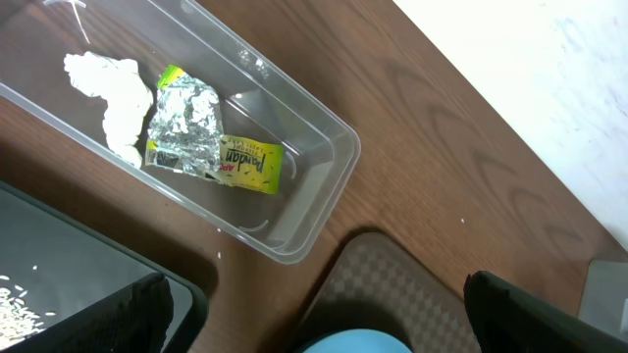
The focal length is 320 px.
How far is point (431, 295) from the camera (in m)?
0.412
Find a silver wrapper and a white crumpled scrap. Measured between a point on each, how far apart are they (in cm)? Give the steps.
Silver wrapper: at (186, 127), depth ≈ 29.8 cm
White crumpled scrap: at (112, 88), depth ≈ 27.5 cm
Offset in the image plane ≈ 6.5 cm
Depth offset = 29.8 − 27.5 = 2.3 cm
Straight-line distance = √(offset in the image plane² + depth offset²) = √(6.5² + 2.3²) = 6.9 cm
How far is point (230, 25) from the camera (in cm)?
35.9
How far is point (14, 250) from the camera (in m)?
0.251
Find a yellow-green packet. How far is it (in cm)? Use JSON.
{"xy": [249, 164], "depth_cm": 33.1}
